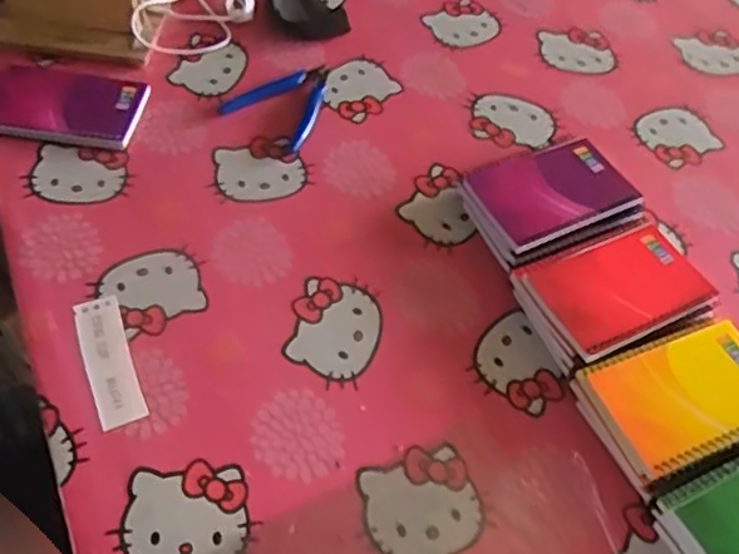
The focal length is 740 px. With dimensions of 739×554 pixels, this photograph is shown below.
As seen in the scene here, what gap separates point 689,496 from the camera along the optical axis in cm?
49.1

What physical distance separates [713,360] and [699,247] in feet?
0.442

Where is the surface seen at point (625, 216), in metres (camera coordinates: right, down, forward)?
(0.212, -0.050, 0.618)

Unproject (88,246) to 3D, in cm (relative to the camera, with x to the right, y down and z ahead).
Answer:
(-22.6, -2.5, 58.9)

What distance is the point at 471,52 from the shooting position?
2.528ft

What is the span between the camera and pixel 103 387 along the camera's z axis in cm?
51.8

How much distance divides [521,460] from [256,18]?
504 mm

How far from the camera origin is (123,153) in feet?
2.122

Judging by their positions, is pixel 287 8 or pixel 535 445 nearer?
pixel 535 445

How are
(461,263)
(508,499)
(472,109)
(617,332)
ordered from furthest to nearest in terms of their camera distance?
(472,109)
(461,263)
(617,332)
(508,499)

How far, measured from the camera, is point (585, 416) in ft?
1.755

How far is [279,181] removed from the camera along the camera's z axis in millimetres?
651

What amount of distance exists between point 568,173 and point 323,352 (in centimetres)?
26.5

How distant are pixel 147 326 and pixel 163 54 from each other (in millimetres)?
303

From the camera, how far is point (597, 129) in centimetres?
70.9

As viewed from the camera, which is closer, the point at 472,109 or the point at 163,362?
the point at 163,362

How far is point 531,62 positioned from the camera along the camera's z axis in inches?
30.46

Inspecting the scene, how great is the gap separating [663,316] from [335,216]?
0.271 metres

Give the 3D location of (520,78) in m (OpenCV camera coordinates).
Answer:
(0.153, -0.202, 0.757)

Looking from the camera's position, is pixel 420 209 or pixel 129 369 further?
pixel 420 209

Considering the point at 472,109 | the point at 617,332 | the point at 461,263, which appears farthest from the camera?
the point at 472,109

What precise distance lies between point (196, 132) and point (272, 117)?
72 mm

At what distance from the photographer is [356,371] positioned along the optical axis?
54.8 cm
